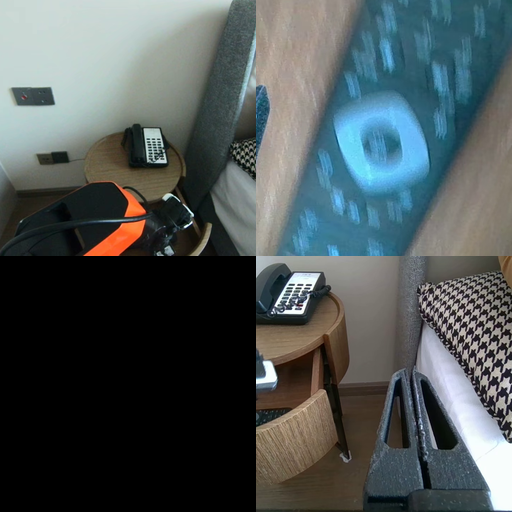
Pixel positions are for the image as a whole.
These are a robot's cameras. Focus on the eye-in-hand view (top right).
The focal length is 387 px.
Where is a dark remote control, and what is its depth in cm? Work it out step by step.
Location: (393, 136)
Edges: (333, 89), (462, 141)
Apparent size = sqrt((462 - 333)^2 + (141 - 89)^2) = 139 px
Real size ≈ 4.7 cm
Depth = focal length * real size / apparent size = 387 * 4.7 / 139 = 13.1 cm
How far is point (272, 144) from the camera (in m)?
0.166
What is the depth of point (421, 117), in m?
0.129
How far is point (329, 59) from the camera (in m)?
0.149
